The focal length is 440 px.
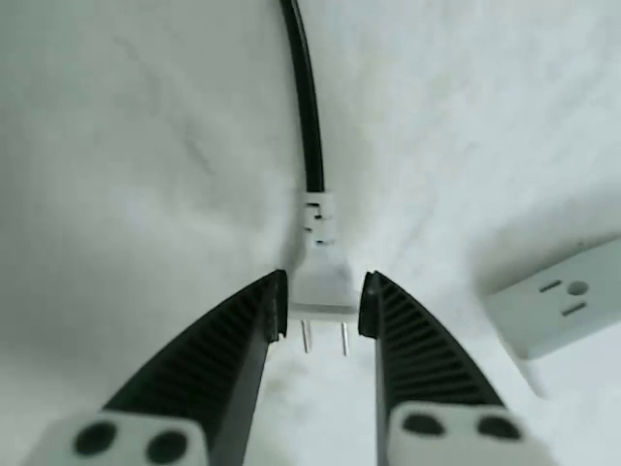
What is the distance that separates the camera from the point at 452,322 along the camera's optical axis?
0.147m

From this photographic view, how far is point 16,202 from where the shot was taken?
0.441 feet

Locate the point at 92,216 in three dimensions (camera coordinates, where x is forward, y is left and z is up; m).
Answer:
(0.135, 0.065, 0.003)

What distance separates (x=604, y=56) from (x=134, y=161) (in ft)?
0.420

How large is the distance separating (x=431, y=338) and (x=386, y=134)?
55 mm

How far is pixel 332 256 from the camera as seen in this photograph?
0.130 m

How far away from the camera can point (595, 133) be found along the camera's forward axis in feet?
0.391

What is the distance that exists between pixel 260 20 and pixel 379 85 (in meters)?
0.034

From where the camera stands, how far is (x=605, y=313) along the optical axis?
0.113 meters

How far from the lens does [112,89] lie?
11.9 cm

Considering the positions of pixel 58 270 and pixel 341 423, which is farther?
pixel 341 423

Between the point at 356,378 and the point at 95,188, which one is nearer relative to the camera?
the point at 95,188

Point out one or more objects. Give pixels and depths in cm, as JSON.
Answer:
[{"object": "outlet socket", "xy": [558, 306], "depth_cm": 12.3}, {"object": "white two-prong plug", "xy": [322, 282], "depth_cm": 13.0}]

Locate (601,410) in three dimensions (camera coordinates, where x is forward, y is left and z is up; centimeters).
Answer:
(16.2, -10.9, -6.8)

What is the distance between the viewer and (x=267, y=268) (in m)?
0.141

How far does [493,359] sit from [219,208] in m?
0.107

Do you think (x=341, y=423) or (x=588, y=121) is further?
(x=341, y=423)

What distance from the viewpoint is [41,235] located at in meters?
0.139
